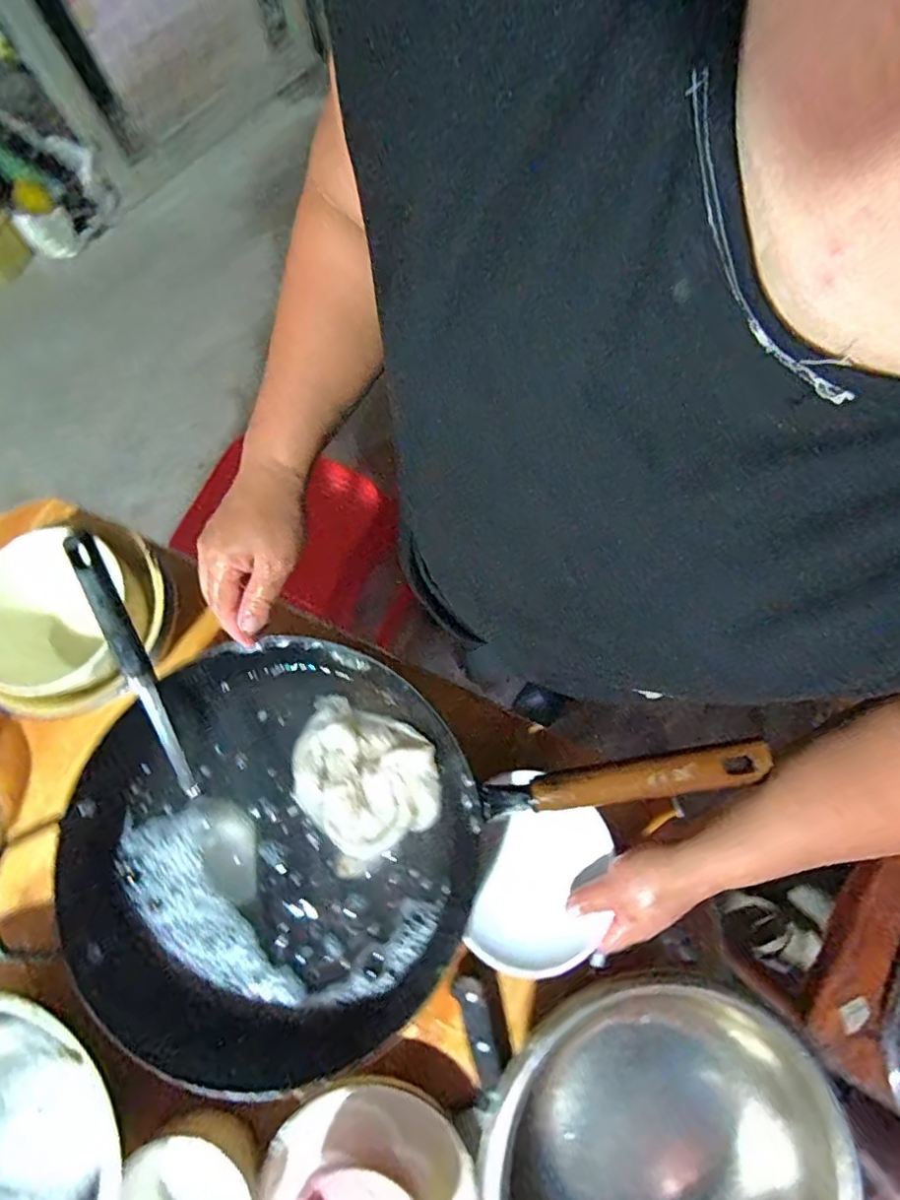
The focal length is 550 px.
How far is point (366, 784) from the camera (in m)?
0.494
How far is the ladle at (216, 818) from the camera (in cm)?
46.7
